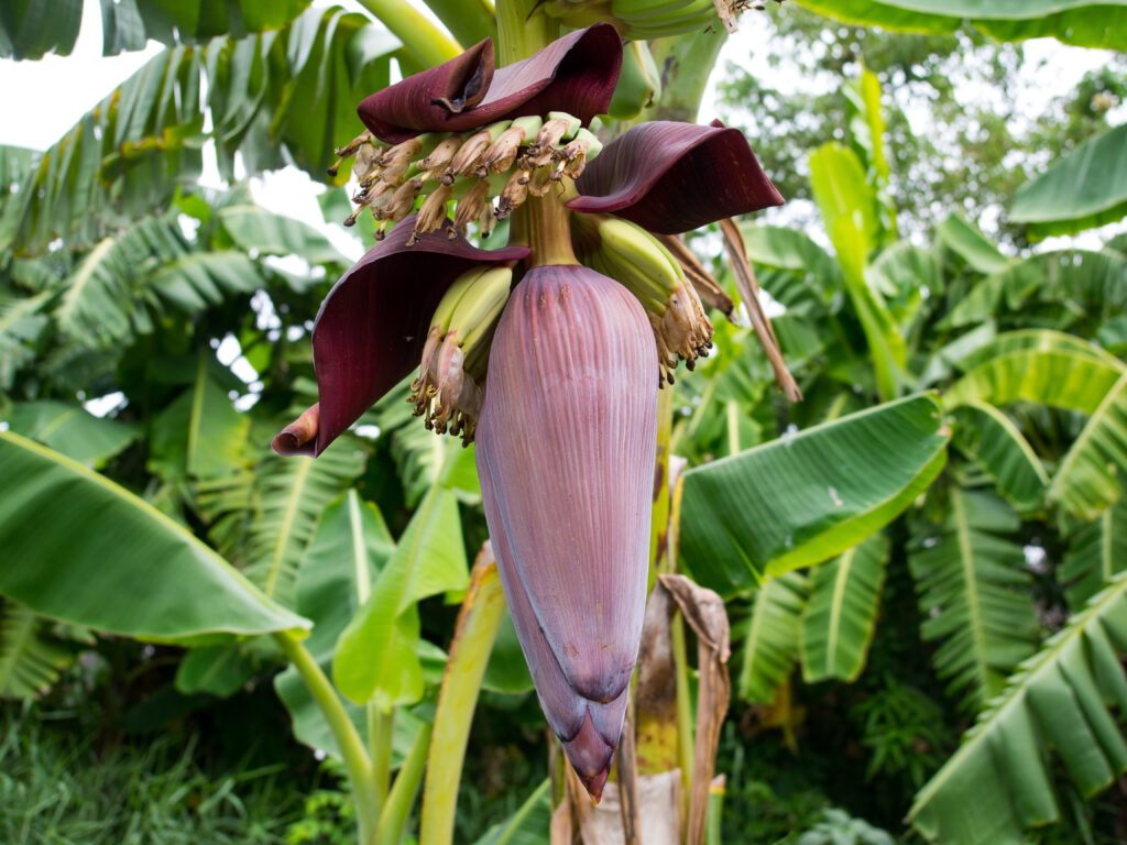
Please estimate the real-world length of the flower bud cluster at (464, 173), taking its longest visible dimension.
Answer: 4.8 inches
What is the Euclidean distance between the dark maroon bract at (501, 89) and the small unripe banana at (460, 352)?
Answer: 4.9 inches
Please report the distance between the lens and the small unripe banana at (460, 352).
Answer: 20.4 inches
